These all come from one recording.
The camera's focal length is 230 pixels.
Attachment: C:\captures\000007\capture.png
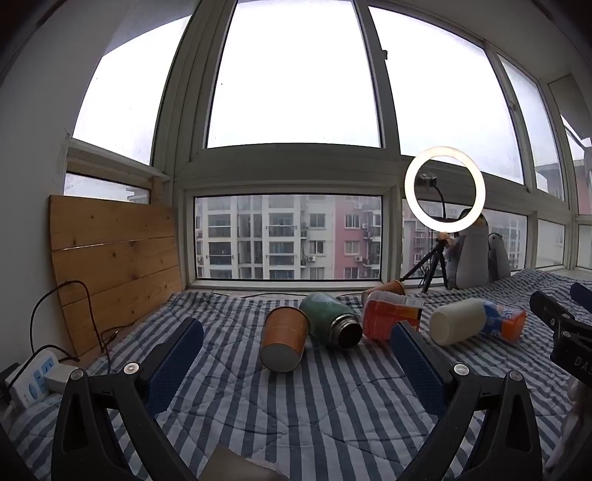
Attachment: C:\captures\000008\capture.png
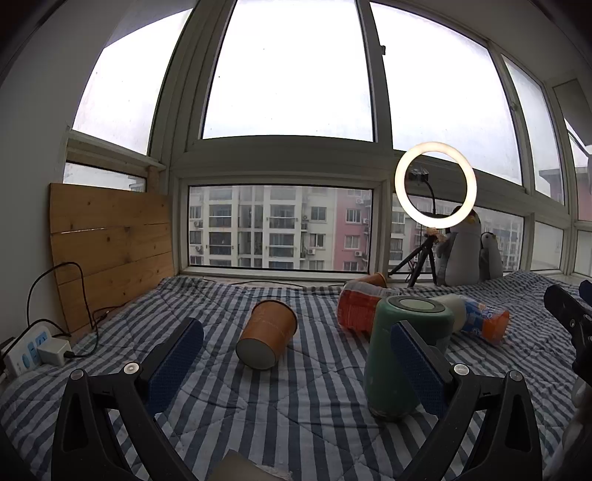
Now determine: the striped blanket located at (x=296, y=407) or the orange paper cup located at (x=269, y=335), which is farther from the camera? orange paper cup
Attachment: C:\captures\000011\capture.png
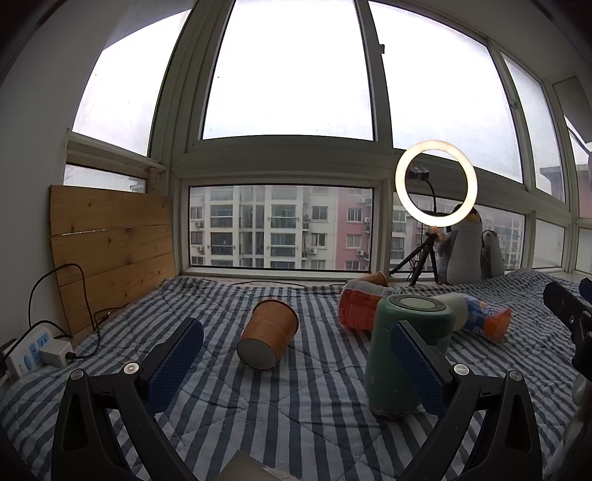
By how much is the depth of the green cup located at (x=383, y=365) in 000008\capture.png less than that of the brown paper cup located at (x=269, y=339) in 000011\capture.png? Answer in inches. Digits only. 3.5
